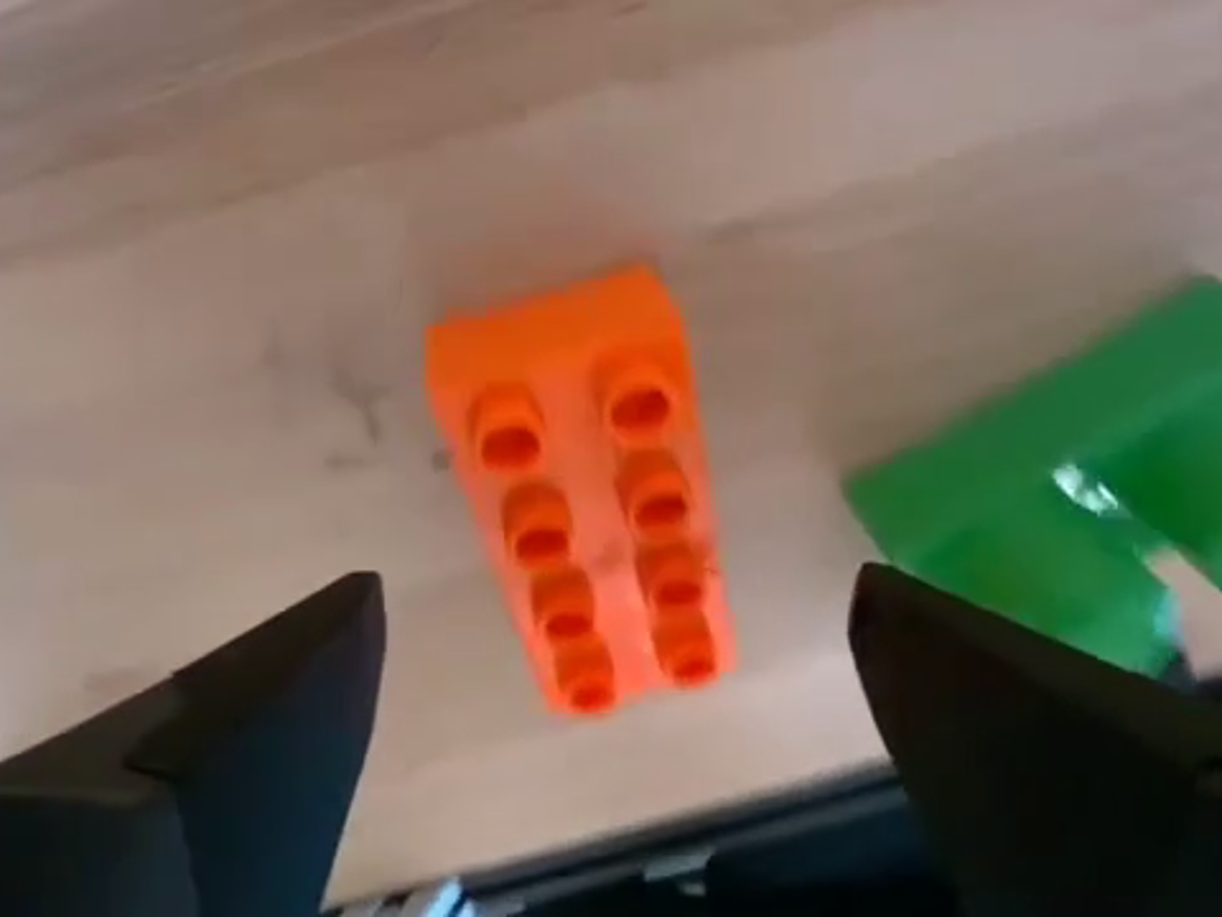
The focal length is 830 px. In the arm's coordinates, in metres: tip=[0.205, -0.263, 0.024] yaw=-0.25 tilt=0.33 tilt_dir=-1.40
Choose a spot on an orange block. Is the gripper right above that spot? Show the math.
Orange block: pixel (586, 480)
Where the gripper would land: (579, 504)
Error right in the image ≈ 0.001 m
Error up in the image ≈ 0.004 m
Image right, in the arm's axes = (cos(yaw), sin(yaw)) = (cos(-0.25), sin(-0.25)) = (0.969, -0.247)
Image up, in the arm's axes = (-sin(yaw), cos(yaw)) = (0.247, 0.969)
Move = error right × image right + error up × image up = 0.001 × (0.969, -0.247) + 0.004 × (0.247, 0.969) = (0.002, 0.004) m
Goal = tip + move = (0.205, -0.263) + (0.002, 0.004) = (0.207, -0.259) m
Length of the move = √(0.002² + 0.004²) = 0.004 m
Lined up (within 0.02 m)? 0.004 < 0.02, so yes
